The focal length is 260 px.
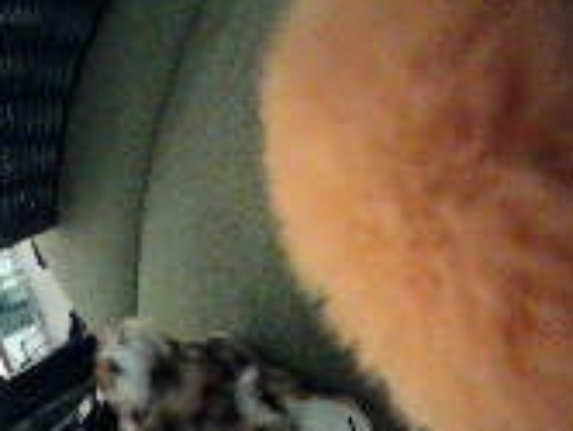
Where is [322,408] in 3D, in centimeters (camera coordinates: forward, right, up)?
(7.4, 1.2, -6.7)

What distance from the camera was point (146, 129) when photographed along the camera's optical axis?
147mm

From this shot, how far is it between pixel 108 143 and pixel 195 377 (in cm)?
17.6

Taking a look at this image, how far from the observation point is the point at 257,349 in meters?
0.119

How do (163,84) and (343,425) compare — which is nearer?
(343,425)

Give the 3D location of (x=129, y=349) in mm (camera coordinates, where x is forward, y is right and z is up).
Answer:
(71, -53, -41)

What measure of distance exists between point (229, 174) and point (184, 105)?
48mm

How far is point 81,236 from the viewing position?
0.713 ft

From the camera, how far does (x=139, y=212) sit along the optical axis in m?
0.158

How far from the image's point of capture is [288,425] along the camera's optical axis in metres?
0.066

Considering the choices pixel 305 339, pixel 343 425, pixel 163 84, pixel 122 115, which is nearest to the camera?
pixel 343 425

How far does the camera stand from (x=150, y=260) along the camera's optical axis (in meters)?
0.160

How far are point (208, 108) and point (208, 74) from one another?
1.8 centimetres

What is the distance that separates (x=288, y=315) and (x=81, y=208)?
0.220 m

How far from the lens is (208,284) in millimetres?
131

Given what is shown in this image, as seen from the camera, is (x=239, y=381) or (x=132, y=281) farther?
(x=132, y=281)

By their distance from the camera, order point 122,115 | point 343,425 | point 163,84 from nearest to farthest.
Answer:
point 343,425
point 163,84
point 122,115

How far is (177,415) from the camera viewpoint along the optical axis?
0.190 feet

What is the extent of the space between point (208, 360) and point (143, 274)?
0.115m

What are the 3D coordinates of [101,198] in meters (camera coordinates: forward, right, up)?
(0.184, -0.143, 0.021)

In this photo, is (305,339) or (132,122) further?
(132,122)

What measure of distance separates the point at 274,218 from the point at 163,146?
82 millimetres

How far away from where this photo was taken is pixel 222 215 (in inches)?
4.76
